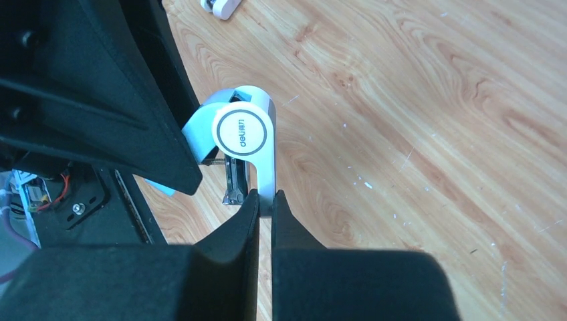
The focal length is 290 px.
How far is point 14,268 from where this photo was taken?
0.356m

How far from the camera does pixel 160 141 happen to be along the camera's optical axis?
117 mm

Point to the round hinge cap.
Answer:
[243,130]

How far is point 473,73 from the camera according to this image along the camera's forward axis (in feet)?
0.982

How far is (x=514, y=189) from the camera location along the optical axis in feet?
0.846

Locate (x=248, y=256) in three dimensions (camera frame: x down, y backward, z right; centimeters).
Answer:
(2.3, -6.8, -0.8)

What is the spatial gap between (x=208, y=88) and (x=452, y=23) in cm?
29.9

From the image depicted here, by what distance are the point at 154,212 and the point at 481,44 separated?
0.412m

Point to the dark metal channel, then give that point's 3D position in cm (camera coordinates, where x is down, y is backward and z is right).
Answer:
[236,176], at (0.9, -14.2, -2.2)

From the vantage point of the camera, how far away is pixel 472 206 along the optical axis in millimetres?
262

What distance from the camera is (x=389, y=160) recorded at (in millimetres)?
292

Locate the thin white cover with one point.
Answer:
[265,168]

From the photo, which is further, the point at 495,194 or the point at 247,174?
the point at 495,194

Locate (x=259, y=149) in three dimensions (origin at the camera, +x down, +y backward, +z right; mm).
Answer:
(-4, -126, -9)

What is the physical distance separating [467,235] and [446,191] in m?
0.042

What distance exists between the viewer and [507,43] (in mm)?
300

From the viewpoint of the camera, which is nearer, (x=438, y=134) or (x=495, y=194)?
(x=495, y=194)

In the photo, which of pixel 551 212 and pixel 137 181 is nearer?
pixel 551 212

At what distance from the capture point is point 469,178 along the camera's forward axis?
270 mm

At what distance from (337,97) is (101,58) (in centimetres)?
26.3
